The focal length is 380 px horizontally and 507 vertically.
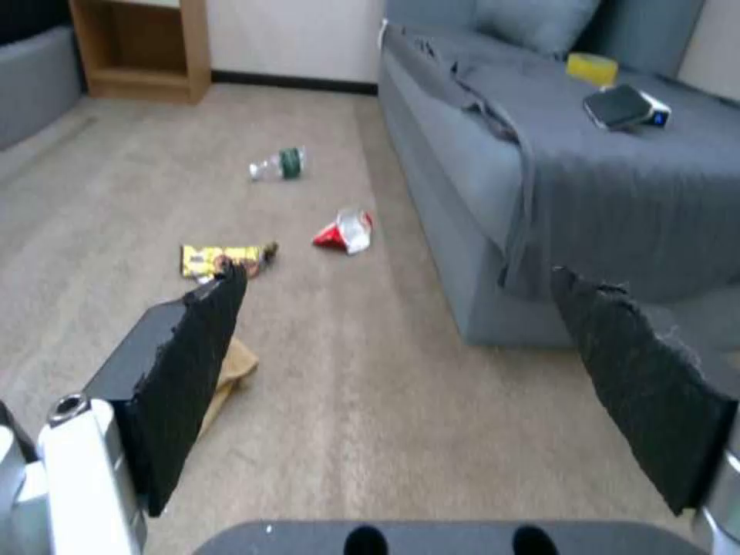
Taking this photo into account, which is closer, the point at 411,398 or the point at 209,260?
the point at 411,398

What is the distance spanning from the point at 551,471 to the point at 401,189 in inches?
30.67

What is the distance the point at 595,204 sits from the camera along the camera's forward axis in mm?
534

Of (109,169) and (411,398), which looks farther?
(109,169)

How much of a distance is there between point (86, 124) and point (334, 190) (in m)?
0.92

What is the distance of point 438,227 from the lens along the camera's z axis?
85.5 cm

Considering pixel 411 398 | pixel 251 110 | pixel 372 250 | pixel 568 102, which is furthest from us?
pixel 251 110

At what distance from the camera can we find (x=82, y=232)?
84.9cm

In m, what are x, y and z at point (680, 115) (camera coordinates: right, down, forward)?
(0.613, -0.248, 0.748)

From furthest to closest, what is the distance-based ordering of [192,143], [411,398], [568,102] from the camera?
[192,143]
[568,102]
[411,398]

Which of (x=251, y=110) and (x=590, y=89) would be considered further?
(x=251, y=110)

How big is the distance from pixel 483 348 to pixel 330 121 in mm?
1130

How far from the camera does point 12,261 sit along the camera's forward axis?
753mm

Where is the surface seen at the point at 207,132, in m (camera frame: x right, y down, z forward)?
(-0.601, -0.404, 1.360)

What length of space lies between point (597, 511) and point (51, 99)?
1.75 meters

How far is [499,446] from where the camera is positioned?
56.7cm

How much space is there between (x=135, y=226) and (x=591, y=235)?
3.108 ft

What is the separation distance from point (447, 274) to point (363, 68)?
4.490ft

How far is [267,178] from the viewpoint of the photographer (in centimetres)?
113.7

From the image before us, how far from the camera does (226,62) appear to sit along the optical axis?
5.919 ft

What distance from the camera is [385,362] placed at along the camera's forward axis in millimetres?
664

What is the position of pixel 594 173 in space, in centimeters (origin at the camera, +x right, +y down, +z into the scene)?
(31.0, -11.3, 52.4)

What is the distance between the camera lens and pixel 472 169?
0.63 metres
